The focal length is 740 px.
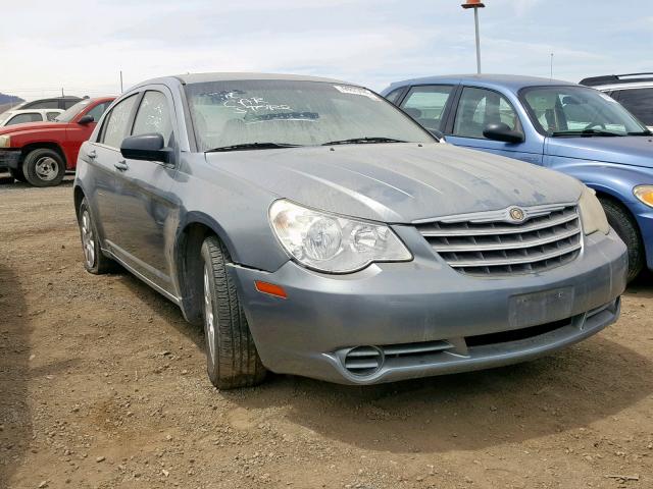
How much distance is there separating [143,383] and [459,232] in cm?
176

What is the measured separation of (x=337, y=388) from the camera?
3516mm

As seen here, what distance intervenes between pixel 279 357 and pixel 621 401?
158cm

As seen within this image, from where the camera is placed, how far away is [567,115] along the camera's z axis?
6223 millimetres

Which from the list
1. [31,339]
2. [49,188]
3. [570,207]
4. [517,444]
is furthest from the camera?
[49,188]

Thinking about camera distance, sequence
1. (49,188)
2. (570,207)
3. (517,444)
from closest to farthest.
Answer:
1. (517,444)
2. (570,207)
3. (49,188)

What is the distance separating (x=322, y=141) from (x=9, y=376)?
2049mm

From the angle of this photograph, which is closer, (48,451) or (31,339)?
(48,451)

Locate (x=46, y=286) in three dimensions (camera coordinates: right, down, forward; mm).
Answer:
(-2122, 321, 5637)

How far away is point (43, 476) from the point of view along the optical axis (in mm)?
2812

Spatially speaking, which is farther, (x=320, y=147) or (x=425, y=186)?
(x=320, y=147)

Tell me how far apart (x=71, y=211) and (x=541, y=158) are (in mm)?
6469

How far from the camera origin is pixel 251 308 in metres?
3.08

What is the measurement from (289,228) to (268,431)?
85 centimetres

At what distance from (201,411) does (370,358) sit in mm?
879

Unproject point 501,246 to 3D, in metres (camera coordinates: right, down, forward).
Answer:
(0.72, 0.01, 3.04)

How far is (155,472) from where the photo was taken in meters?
2.80

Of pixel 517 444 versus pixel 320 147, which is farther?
pixel 320 147

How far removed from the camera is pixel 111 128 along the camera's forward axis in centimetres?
554

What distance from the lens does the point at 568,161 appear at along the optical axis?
18.7 feet

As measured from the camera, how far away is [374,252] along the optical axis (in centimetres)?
292

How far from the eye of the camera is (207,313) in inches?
142

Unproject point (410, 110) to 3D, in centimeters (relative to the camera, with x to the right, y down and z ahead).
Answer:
(82, -131, 725)
